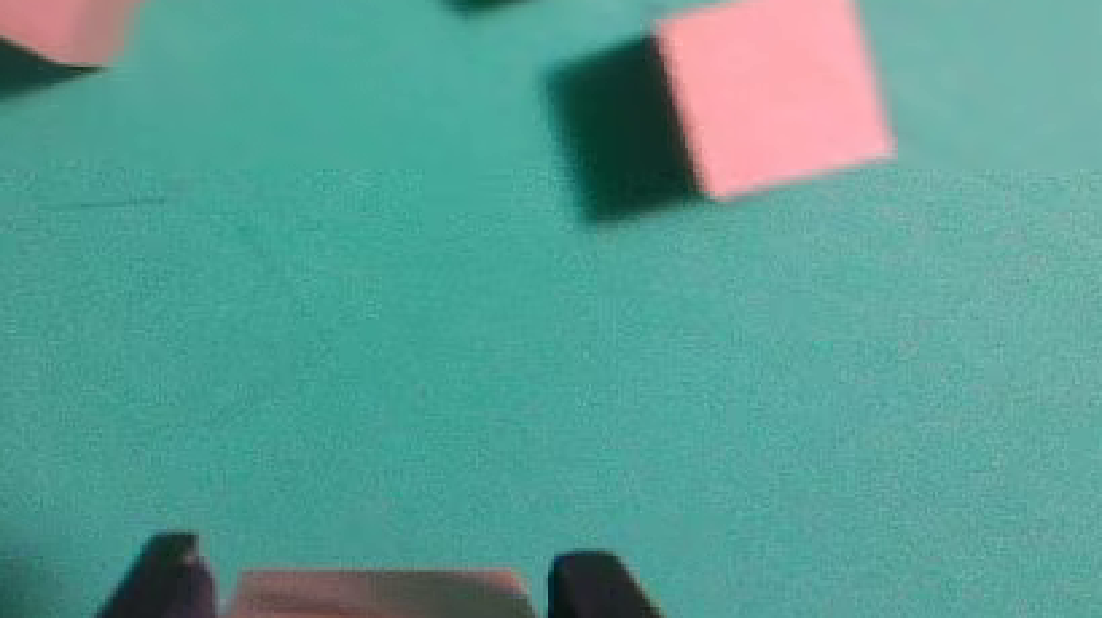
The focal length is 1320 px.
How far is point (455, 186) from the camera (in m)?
0.252
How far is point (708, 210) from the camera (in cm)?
24.6
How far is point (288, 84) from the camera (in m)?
0.254
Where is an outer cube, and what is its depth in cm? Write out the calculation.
Location: (772, 84)
Endpoints: (679, 115), (868, 62)
Size in the image = √((868 − 679)² + (115 − 62)²) = 196 px
Real size ≈ 3.2 cm
Distance = focal length × real size ÷ size in the image = 1320 × 3.2 ÷ 196 = 21.6 cm
